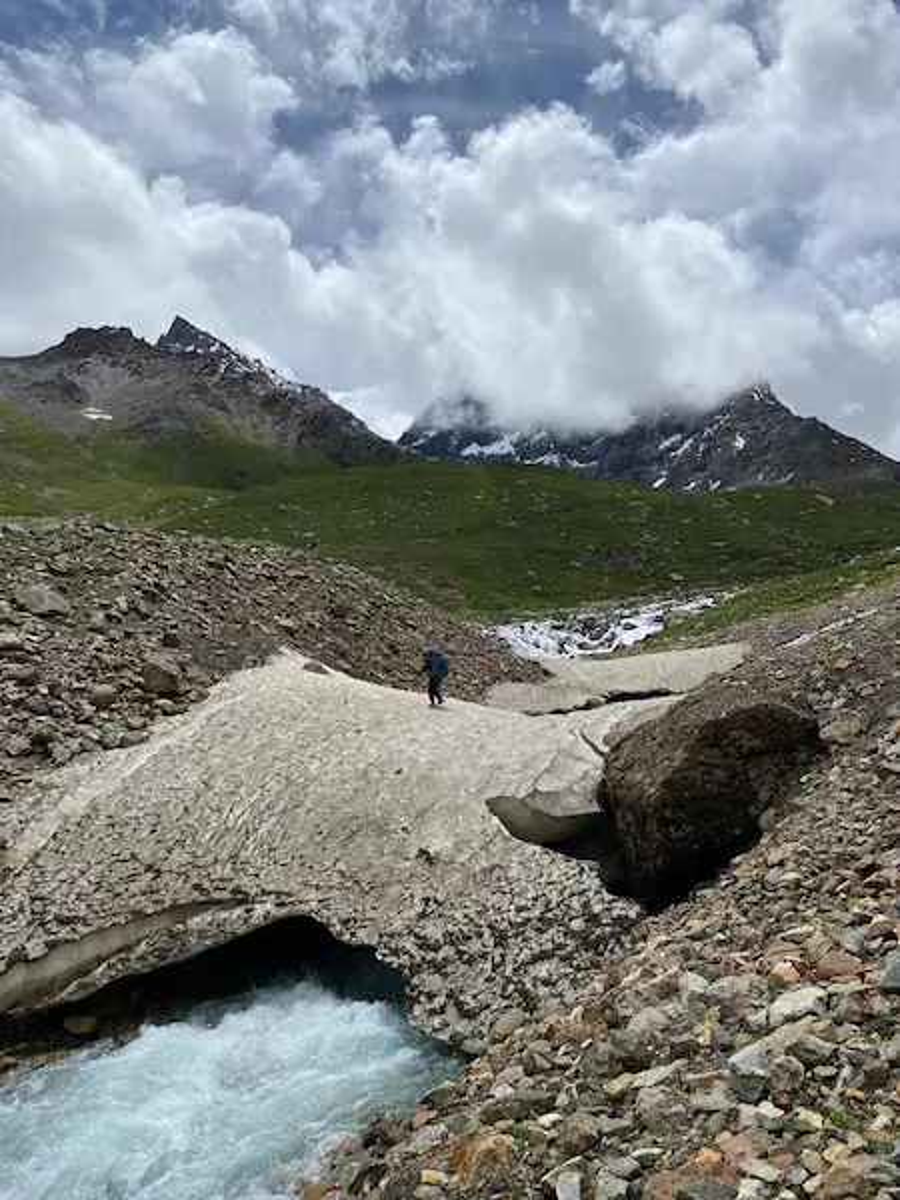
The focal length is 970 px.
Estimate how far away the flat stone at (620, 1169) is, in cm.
947.7
